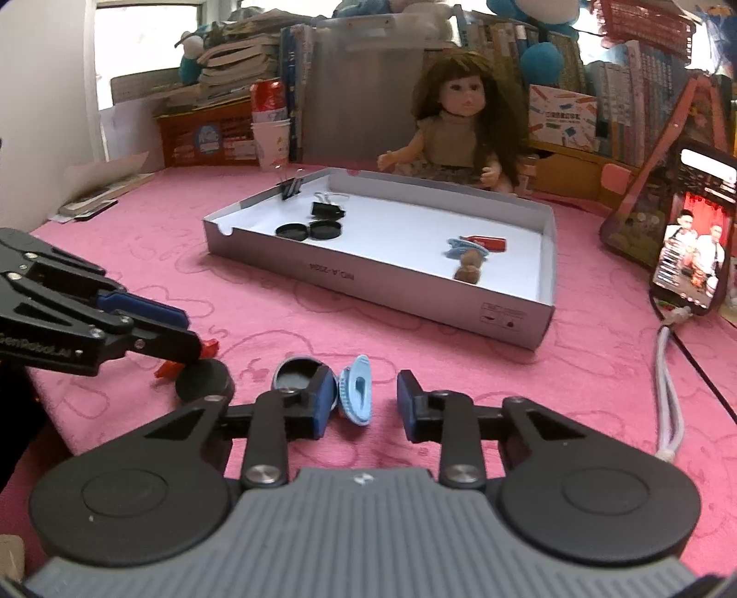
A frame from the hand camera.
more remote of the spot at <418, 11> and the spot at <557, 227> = The spot at <418, 11>.
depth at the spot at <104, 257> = 12.7 inches.
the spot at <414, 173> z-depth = 20.0 inches.
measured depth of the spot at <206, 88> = 24.3 inches.
